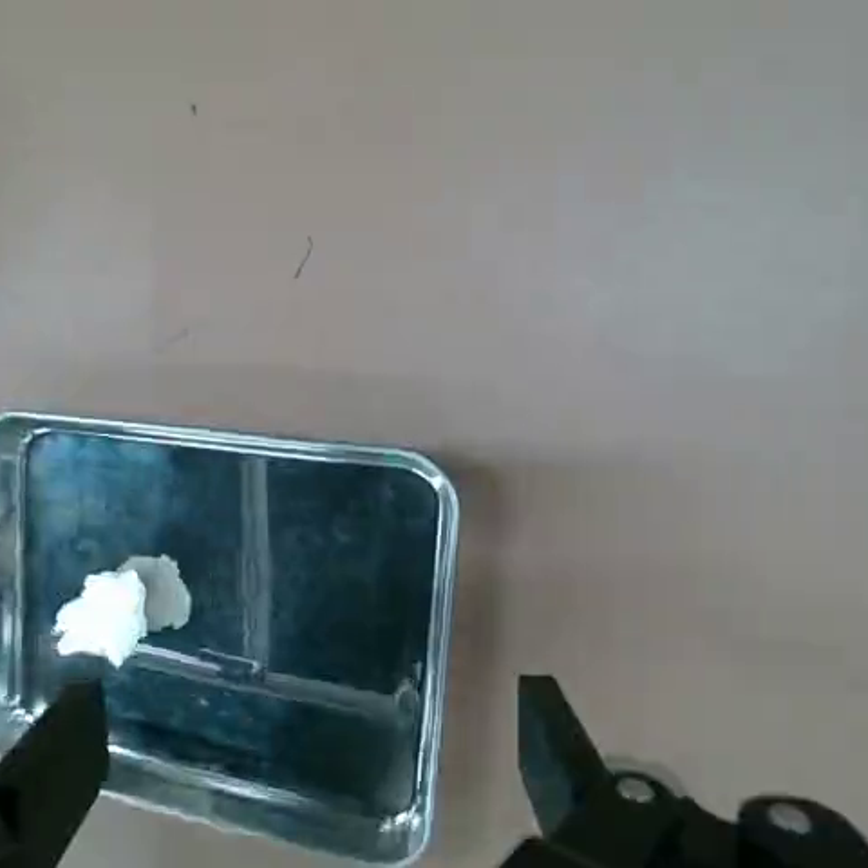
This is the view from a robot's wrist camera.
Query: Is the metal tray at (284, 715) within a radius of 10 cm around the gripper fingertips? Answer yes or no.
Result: No
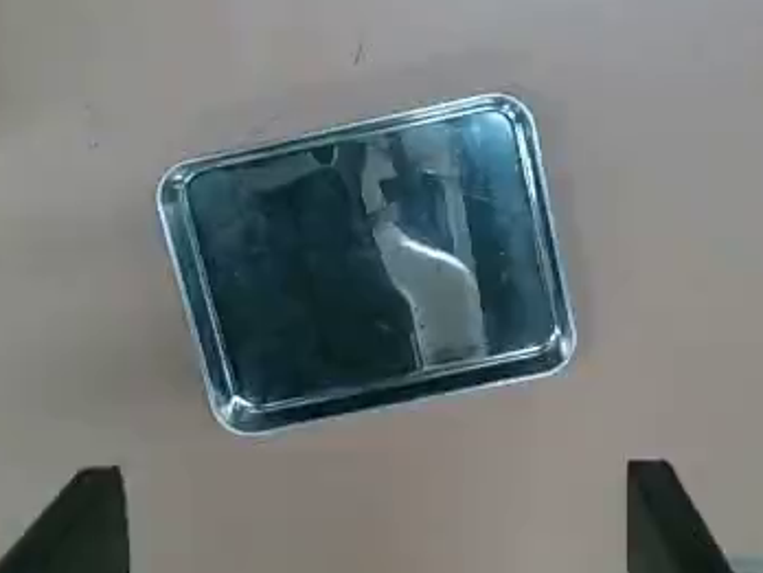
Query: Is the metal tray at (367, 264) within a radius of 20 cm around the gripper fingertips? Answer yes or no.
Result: No
